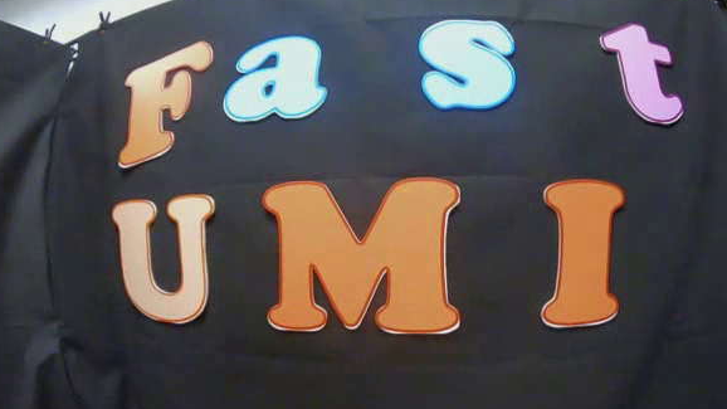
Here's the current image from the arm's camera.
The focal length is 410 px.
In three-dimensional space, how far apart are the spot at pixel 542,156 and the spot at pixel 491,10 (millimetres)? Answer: It's about 396 mm.
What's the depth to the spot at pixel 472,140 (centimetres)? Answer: The depth is 73.3 cm.
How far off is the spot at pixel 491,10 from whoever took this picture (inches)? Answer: Around 30.5 in.
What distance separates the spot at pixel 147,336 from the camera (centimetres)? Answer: Roughly 80.5 cm.
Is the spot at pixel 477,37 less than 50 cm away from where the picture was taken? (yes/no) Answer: no
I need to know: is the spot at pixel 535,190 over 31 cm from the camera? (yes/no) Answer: yes
